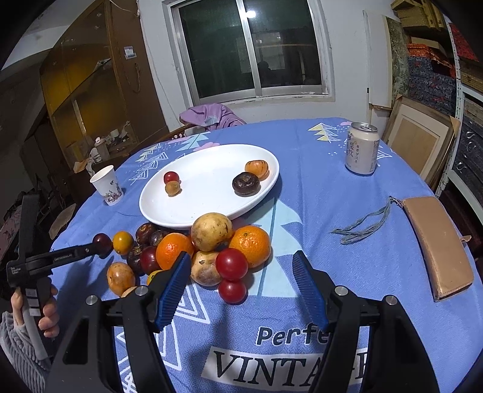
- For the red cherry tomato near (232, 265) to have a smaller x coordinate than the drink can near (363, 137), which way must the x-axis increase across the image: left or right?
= right
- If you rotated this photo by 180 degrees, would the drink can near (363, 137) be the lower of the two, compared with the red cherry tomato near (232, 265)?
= yes
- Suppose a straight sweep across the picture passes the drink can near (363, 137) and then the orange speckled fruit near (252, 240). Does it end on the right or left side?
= left
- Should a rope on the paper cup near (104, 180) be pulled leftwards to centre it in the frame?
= no
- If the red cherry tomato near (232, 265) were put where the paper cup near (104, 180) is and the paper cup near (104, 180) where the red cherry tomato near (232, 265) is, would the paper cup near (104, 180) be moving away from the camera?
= no
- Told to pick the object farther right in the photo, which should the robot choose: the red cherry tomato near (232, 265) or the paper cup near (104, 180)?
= the red cherry tomato
